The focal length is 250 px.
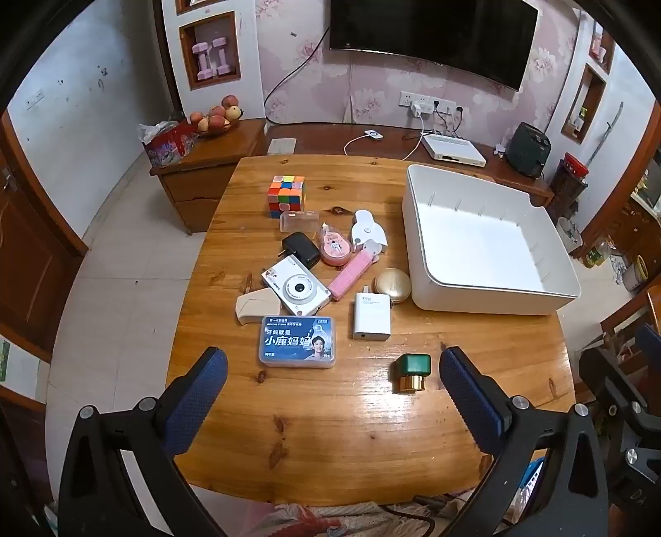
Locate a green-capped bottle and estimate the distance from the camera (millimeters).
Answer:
(411,372), 260 millimeters

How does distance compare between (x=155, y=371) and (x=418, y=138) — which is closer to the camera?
(x=155, y=371)

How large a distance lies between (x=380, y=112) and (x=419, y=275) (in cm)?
125.1

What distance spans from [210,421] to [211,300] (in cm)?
17.2

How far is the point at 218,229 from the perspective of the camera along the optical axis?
1.355 feet

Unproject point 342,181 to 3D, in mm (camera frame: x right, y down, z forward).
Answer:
(22, -192, 489)

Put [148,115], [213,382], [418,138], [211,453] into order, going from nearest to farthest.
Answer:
1. [213,382]
2. [211,453]
3. [418,138]
4. [148,115]

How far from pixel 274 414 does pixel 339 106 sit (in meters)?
1.392

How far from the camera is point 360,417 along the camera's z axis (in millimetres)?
265

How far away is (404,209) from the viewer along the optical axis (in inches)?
16.34

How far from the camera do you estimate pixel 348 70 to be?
957mm

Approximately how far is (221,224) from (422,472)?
490mm

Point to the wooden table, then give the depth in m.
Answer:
(331, 434), 0.254 m

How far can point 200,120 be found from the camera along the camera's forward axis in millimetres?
891

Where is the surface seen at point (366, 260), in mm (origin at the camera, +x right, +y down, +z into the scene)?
(49, -23, 356)

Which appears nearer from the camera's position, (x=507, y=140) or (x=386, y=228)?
(x=386, y=228)

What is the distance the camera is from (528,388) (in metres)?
0.272

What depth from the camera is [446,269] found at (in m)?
0.380

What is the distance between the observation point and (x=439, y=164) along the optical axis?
3.433 feet
